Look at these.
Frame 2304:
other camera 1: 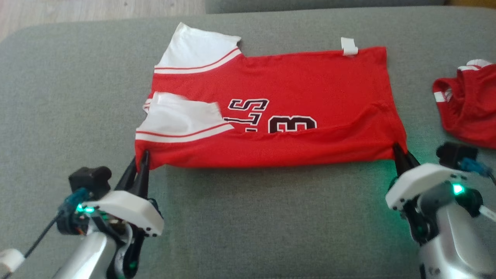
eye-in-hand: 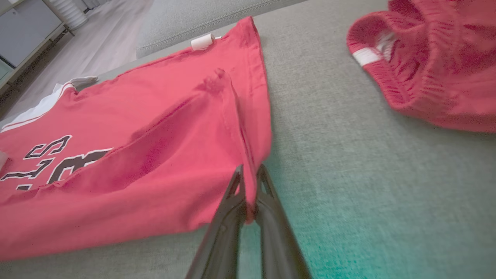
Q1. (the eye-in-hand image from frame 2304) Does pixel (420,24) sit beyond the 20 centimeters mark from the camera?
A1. no

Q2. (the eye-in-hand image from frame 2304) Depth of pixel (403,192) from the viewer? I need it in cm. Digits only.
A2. 10.2

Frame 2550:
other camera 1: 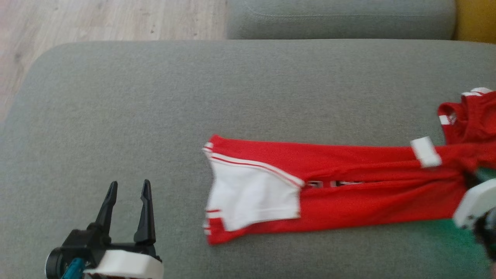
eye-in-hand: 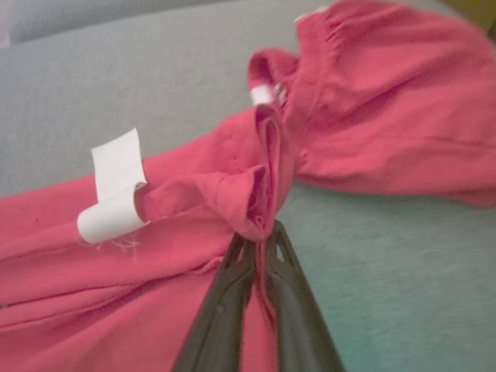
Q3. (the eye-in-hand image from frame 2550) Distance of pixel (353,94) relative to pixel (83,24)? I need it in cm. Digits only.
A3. 46.8

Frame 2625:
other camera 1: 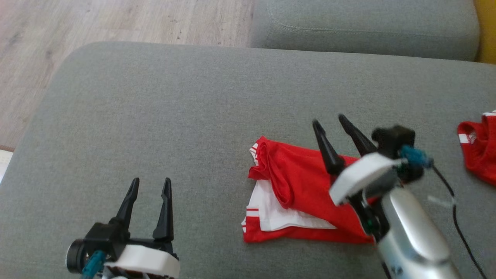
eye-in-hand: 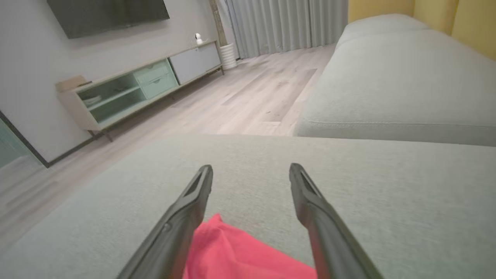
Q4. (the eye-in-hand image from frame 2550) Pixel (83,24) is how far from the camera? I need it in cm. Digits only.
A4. 43.0

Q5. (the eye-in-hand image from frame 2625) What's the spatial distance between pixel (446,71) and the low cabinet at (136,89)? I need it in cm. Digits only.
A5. 223.7

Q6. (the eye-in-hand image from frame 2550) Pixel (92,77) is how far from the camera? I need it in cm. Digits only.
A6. 23.7

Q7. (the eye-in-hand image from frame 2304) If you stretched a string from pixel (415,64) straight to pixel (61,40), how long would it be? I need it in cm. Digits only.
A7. 356.6

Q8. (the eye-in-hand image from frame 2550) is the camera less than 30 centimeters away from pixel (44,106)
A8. yes

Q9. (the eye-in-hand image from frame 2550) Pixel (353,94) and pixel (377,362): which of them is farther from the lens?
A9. pixel (353,94)

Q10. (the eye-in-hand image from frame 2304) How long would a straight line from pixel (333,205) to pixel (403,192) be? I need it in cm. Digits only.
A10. 3.8

